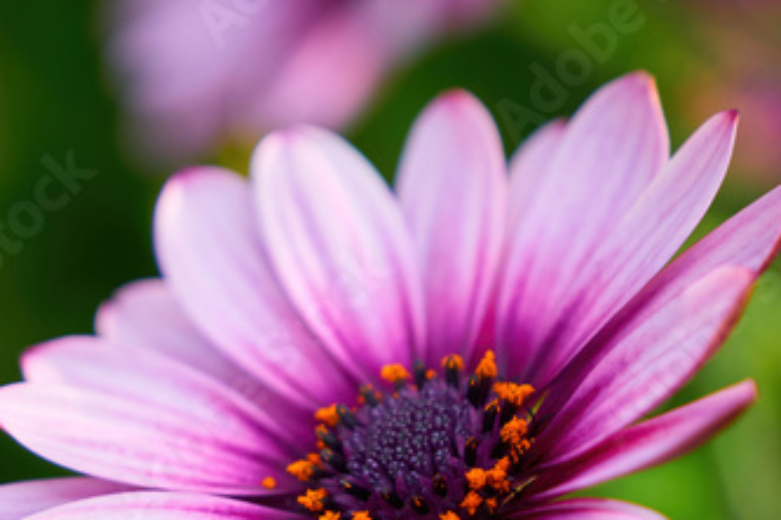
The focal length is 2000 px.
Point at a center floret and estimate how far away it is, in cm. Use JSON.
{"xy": [418, 462], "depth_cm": 13.2}
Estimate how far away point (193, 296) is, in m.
0.135
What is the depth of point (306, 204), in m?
0.138
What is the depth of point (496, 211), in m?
0.132
